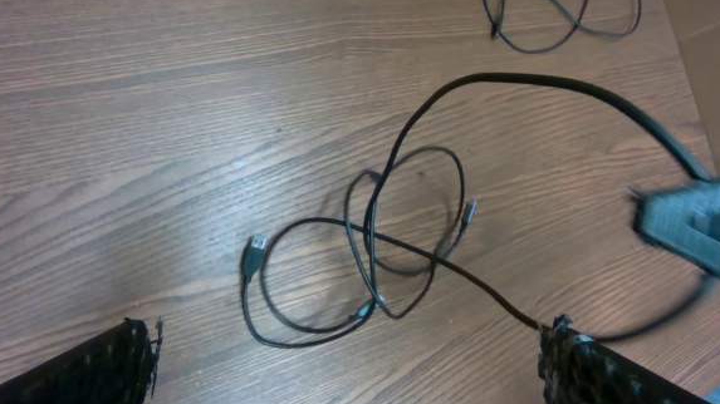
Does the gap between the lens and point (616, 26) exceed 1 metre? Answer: No.
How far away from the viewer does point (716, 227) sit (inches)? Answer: 5.8 inches.
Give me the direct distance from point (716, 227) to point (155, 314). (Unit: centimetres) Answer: 40.6 centimetres.
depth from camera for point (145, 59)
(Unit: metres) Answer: 0.399 metres.
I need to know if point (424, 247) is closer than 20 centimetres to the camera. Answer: No.
